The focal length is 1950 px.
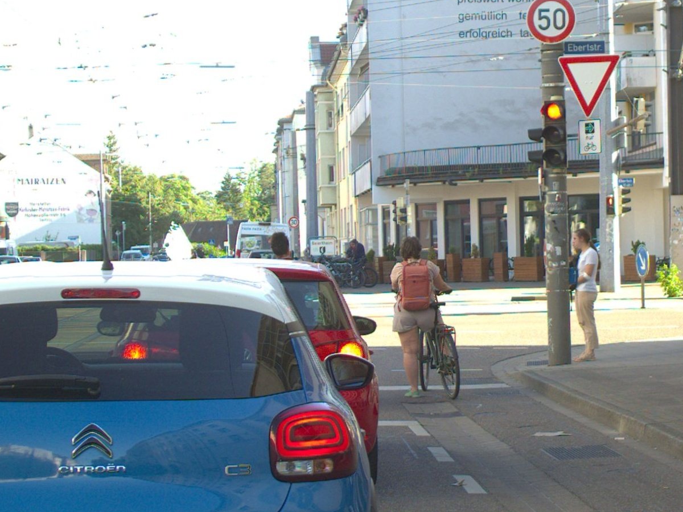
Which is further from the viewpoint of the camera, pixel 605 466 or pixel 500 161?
pixel 500 161

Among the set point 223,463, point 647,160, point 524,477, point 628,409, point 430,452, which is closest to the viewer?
point 223,463

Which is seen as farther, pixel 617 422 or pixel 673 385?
pixel 673 385

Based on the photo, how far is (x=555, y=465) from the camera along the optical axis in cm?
1397

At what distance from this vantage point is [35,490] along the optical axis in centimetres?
558

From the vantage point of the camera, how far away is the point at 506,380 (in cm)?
2246

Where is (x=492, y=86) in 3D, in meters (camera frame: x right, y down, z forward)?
(5.71, -6.38, 74.02)

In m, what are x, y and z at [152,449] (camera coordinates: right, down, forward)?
(-0.54, 0.55, 5.61)

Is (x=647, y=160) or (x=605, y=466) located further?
(x=647, y=160)

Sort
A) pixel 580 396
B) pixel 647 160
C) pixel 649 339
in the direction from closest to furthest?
pixel 580 396 < pixel 649 339 < pixel 647 160

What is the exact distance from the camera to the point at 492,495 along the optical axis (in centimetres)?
1232

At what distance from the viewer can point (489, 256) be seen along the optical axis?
6777 centimetres

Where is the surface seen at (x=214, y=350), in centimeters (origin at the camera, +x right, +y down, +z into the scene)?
(-38, 28, 578)

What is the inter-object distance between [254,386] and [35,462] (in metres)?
0.67

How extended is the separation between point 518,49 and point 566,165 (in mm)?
4739

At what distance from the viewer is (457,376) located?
2036cm

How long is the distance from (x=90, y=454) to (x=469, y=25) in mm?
69228

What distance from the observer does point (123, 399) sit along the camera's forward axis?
5.66 metres

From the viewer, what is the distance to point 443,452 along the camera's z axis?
14973 mm

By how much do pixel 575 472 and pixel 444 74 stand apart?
200 feet

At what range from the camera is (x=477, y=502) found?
11940mm

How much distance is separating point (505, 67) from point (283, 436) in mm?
69017

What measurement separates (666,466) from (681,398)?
394cm
